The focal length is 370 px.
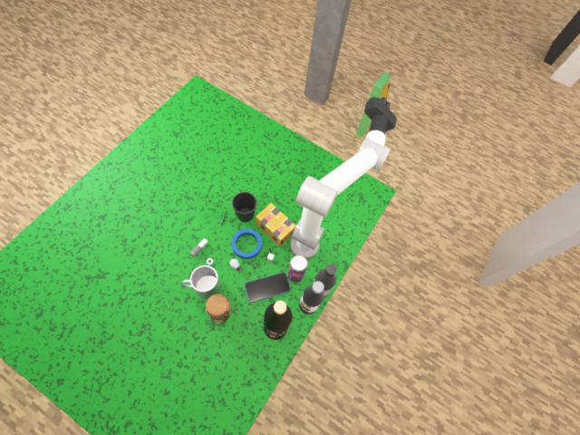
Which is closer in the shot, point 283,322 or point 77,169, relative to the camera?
point 283,322

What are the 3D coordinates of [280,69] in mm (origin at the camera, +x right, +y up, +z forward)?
(-71, 1108, 2774)

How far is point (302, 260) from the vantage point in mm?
1131

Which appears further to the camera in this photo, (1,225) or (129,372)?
(1,225)

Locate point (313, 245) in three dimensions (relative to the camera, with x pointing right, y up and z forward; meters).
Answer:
(0.072, -0.086, 1.152)

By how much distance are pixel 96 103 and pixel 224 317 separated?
208.3cm

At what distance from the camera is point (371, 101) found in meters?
1.167

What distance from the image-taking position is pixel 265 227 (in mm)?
1266

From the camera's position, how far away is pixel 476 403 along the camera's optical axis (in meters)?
1.877

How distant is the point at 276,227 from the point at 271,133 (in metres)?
0.449

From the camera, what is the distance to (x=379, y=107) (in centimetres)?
115.0

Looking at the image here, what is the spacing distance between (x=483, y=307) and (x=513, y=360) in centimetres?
29.5

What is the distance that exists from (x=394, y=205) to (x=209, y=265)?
1.459 metres

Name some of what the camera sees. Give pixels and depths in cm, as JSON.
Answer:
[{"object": "box", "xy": [275, 225], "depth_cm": 125.0}, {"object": "jar", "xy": [218, 308], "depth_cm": 108.1}, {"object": "bottle", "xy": [276, 320], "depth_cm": 95.7}]

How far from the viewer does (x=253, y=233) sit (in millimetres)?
1277

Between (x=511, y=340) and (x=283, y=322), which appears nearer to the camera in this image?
(x=283, y=322)

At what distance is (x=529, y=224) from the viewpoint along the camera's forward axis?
1.958m

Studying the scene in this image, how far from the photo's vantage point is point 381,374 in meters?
1.903
